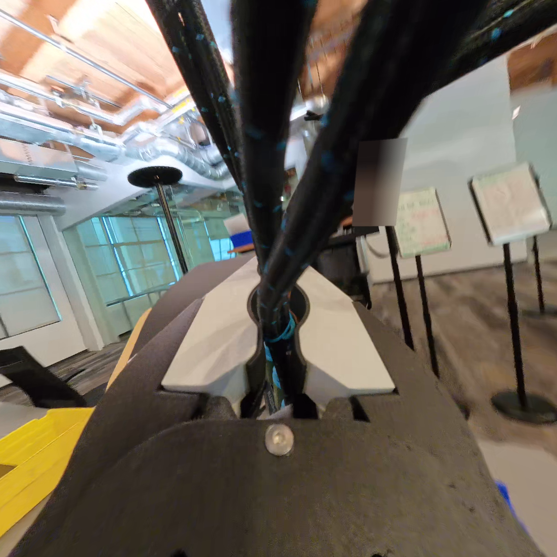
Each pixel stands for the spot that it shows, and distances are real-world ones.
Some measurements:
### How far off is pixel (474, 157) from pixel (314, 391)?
468.1 centimetres

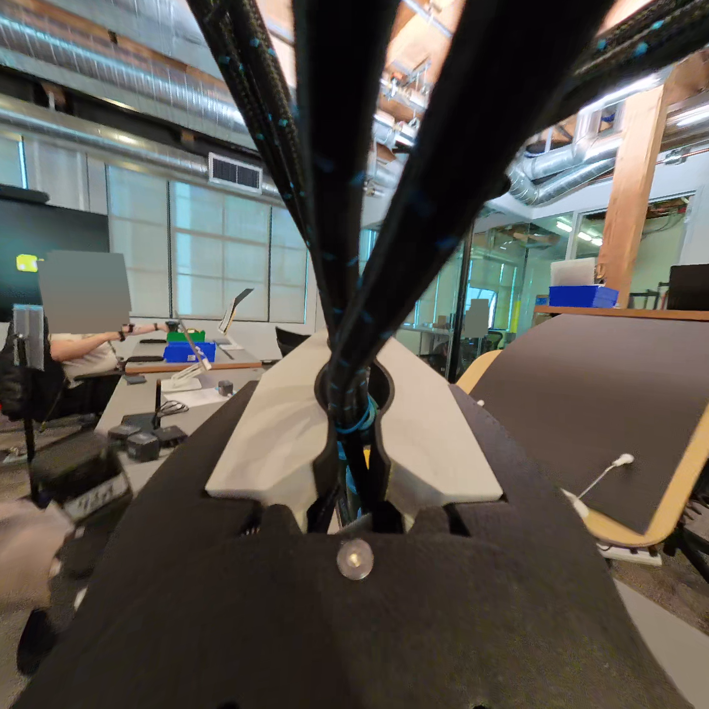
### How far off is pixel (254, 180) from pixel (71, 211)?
215.3 centimetres

